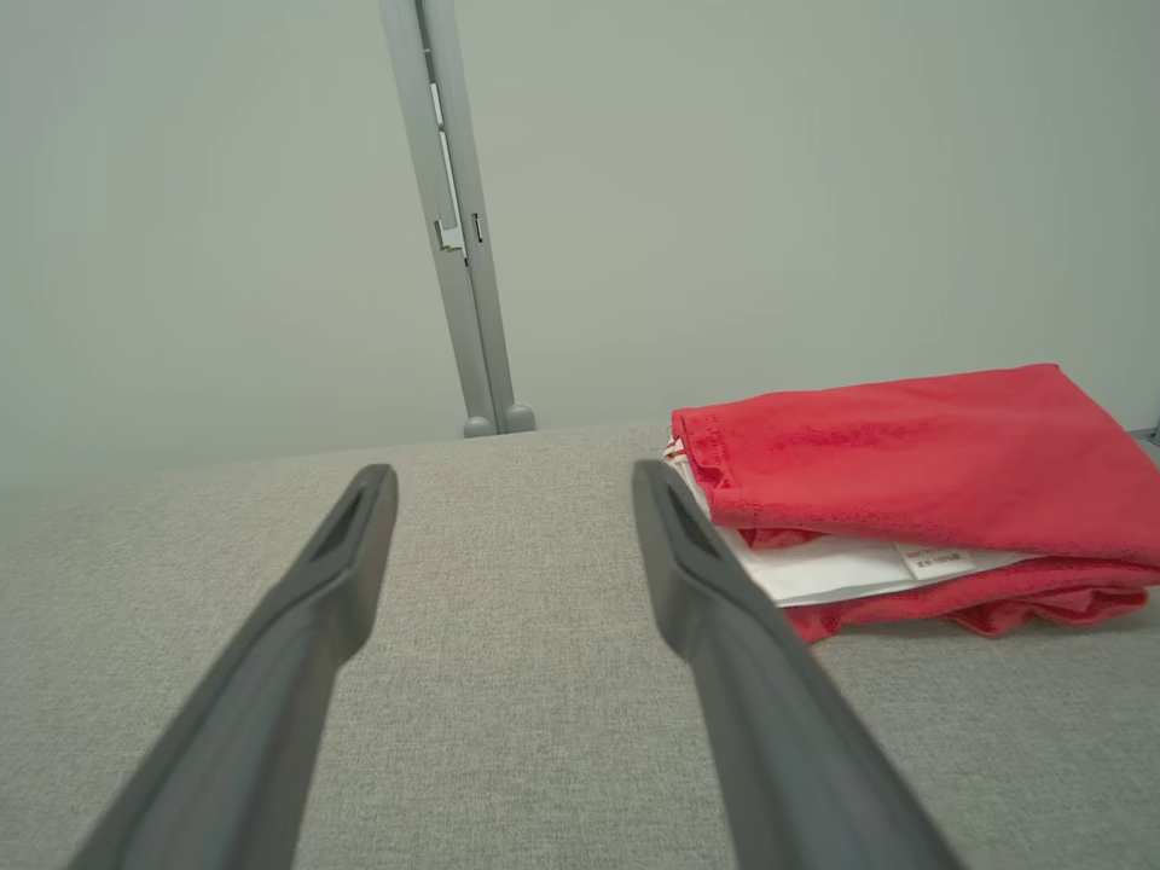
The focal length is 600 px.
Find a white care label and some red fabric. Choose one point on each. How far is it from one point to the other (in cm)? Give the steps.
White care label: pixel (935, 563), depth: about 24.1 cm
Red fabric: pixel (979, 460), depth: about 25.5 cm
Offset in the image plane: about 5.1 cm
Depth offset = 25.5 - 24.1 = 1.4 cm
Total distance = sqrt(offset in the image plane^2 + depth offset^2) = sqrt(5.1^2 + 1.4^2) = 5.3 cm
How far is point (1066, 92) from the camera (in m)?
0.616
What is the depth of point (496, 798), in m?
0.218
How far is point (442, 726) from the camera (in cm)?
24.6
